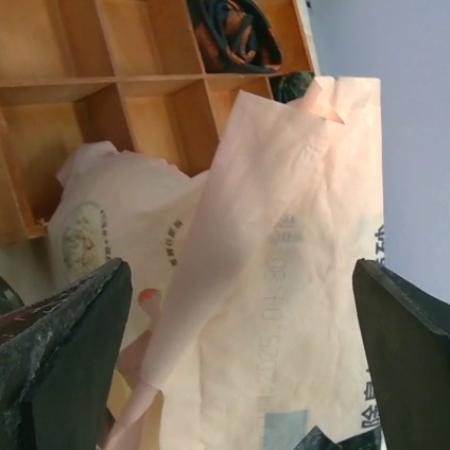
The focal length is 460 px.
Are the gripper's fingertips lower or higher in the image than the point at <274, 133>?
lower
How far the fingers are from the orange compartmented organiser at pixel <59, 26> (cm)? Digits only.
27.8
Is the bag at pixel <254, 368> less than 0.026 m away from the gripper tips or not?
no
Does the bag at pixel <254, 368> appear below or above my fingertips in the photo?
below
